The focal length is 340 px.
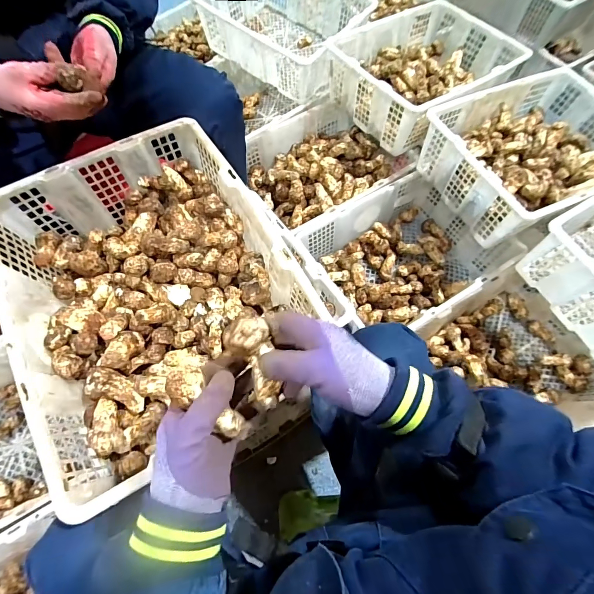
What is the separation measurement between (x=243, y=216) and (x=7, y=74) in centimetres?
34.7

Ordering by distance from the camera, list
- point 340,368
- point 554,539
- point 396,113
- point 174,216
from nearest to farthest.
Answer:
point 554,539 → point 340,368 → point 174,216 → point 396,113

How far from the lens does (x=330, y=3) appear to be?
3.427ft

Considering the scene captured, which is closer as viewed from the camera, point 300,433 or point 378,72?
point 300,433

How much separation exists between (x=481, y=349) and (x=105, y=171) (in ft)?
2.960

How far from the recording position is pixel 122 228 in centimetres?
60.3

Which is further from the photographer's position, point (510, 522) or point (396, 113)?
point (396, 113)

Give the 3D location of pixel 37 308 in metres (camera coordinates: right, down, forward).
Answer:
(-0.369, 0.016, 0.477)

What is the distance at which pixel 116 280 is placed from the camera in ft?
1.798

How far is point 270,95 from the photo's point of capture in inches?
49.52

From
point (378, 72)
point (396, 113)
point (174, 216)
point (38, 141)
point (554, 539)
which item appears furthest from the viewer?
point (378, 72)

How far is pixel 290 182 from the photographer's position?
38.15 inches

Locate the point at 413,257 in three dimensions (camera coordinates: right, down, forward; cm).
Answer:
(33.6, -11.7, 99.1)

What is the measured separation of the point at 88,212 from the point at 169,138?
19.1 cm

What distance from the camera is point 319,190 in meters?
0.995

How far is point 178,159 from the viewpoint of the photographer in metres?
0.589

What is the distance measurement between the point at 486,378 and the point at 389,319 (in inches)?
10.56

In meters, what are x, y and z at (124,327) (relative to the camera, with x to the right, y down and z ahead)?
(-0.245, 0.043, 0.480)

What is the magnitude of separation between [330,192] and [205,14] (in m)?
0.677

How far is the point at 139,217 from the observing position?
0.563 m

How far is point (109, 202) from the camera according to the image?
1.956 feet

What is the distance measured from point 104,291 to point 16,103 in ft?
0.919

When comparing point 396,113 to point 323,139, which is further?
point 323,139
